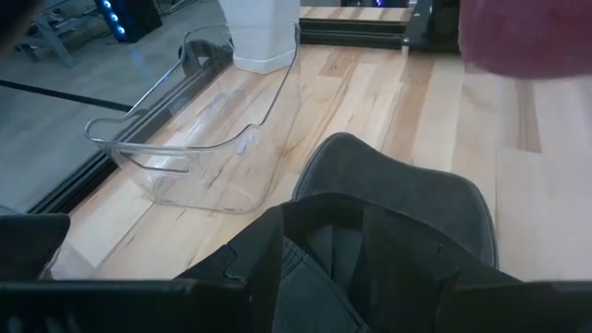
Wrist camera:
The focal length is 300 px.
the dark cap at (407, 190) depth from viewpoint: 12 in.
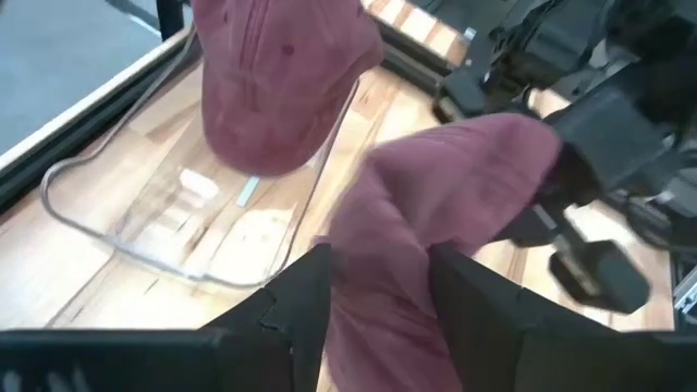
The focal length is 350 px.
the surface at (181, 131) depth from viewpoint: 15 in.
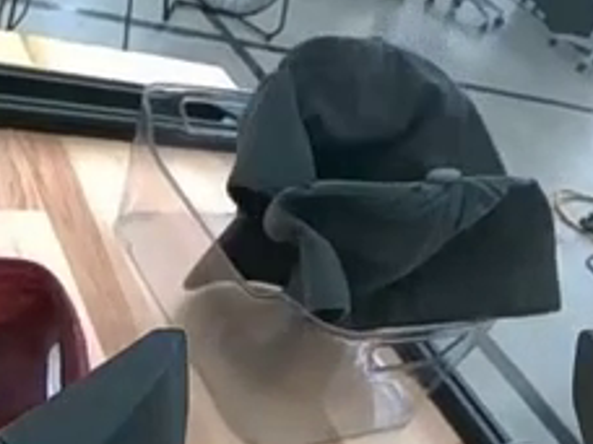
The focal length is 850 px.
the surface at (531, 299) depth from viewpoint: 19 in.
